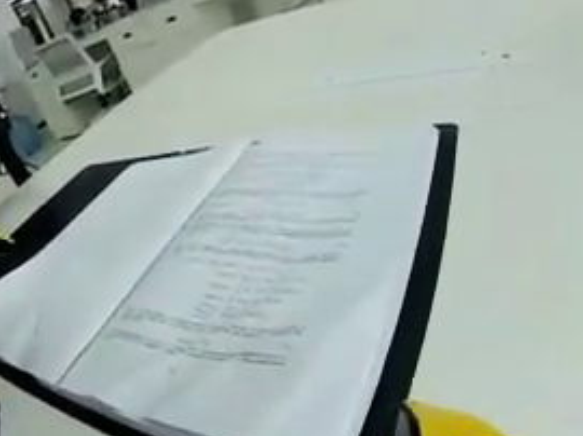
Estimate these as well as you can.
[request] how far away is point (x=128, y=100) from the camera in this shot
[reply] 0.859 m
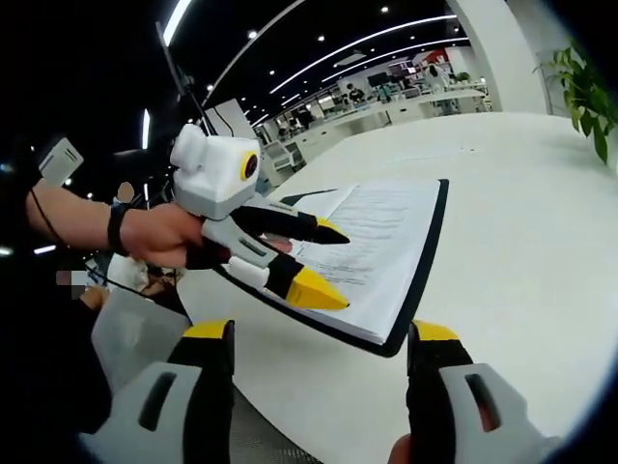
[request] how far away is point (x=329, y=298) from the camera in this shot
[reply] 0.150 m
